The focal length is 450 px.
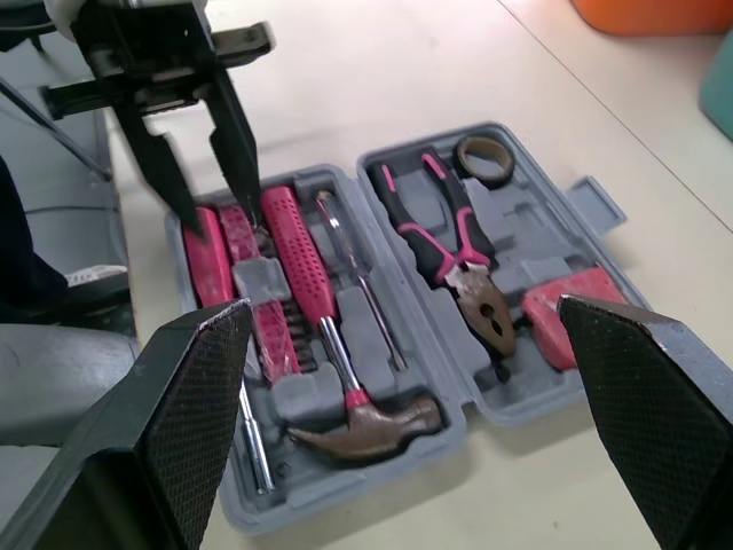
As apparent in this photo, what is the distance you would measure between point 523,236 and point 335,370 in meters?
0.15

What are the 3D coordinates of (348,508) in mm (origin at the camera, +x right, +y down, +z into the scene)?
(-9, 109, 211)

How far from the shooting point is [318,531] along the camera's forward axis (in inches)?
8.14

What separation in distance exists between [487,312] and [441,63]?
0.828ft

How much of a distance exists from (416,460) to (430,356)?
0.172 ft

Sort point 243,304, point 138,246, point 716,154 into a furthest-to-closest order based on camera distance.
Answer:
point 716,154, point 138,246, point 243,304

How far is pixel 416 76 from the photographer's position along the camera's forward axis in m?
0.39

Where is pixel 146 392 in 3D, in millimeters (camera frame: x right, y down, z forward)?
(-31, 16, 62)

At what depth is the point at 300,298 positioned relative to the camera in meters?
0.26

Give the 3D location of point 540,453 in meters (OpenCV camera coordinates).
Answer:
(0.087, 0.089, 0.226)

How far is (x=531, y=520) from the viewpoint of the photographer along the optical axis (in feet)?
0.69

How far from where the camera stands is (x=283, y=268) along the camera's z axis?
0.913 feet

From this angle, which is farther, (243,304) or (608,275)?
(608,275)

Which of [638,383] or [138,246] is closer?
[638,383]

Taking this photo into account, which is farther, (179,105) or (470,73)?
(470,73)

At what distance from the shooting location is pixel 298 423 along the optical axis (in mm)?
223

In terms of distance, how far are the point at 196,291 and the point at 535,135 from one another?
0.905 ft

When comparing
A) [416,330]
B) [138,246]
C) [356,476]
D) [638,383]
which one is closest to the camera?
[638,383]

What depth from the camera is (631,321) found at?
7.6cm

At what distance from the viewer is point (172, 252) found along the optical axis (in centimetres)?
27.4

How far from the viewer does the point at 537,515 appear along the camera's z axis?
0.21 m

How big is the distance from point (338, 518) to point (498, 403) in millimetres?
97
